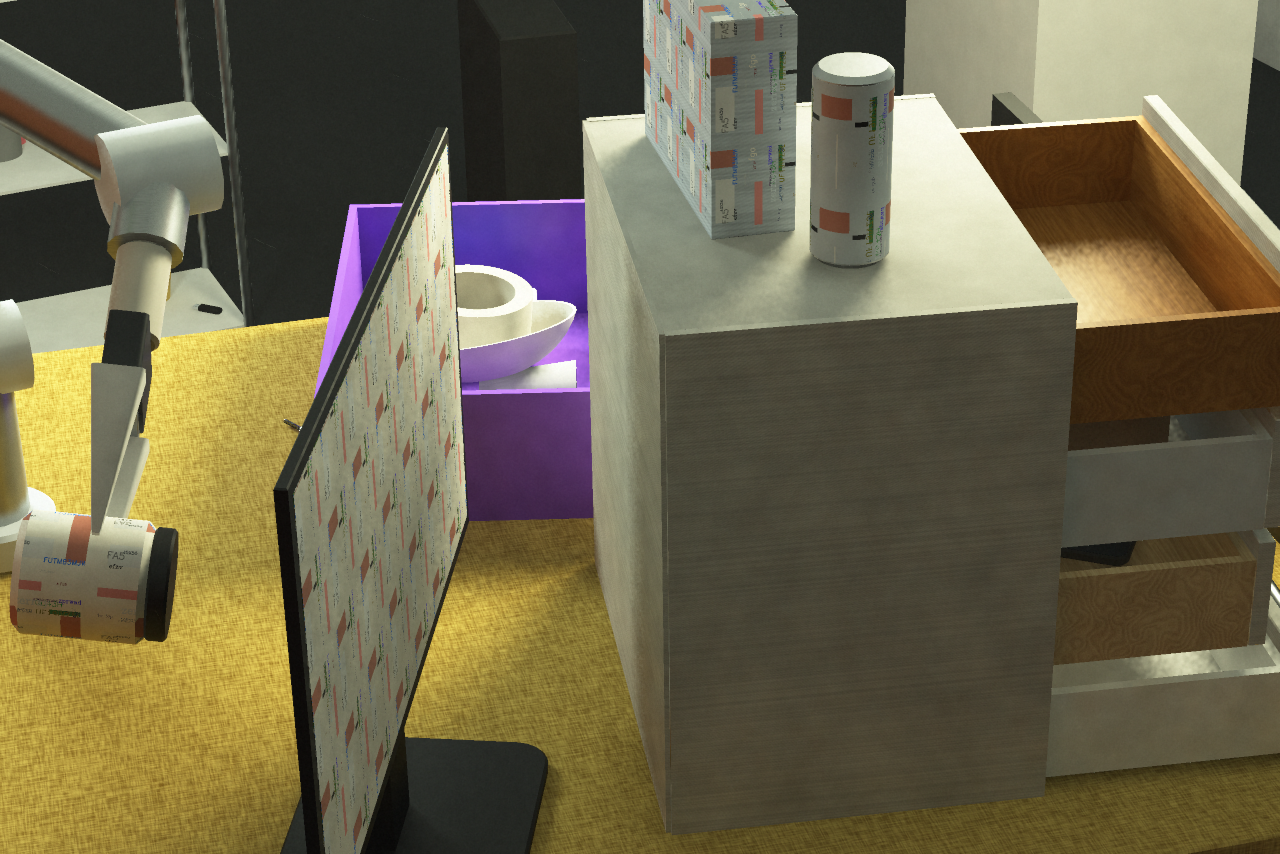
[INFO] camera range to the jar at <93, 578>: 6 ft.
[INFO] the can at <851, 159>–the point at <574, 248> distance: 3 ft.
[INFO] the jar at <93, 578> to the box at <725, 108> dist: 2 ft.
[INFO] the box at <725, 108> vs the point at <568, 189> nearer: The box at <725, 108>.
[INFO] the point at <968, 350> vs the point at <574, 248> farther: The point at <574, 248>.
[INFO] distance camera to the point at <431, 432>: 6 ft.
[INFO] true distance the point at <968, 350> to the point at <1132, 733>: 1 ft.
